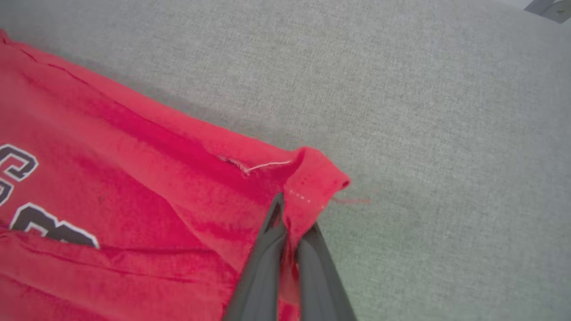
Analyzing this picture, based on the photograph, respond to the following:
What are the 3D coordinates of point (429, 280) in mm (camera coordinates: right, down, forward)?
(98, 82, 145)

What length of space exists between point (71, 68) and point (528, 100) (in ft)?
1.218

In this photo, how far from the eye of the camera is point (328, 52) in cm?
17.9

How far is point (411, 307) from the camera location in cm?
14.3

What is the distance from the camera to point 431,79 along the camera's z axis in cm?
17.5

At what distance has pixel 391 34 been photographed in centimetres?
18.6

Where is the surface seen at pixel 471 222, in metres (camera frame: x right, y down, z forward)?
(0.132, 0.045, 0.152)

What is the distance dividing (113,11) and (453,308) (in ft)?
1.187

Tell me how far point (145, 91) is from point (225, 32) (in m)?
0.081

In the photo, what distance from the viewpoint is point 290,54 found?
0.586 feet

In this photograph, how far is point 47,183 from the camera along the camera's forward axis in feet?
0.509

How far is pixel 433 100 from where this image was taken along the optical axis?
17.1 centimetres

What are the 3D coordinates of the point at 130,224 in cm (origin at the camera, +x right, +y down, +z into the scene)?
(-10.8, 4.6, 15.0)

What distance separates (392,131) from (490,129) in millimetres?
80

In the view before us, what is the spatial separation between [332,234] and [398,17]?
0.637 ft

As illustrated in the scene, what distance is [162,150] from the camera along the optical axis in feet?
0.510

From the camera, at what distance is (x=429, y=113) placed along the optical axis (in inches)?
6.61

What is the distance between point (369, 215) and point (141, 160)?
0.164 meters
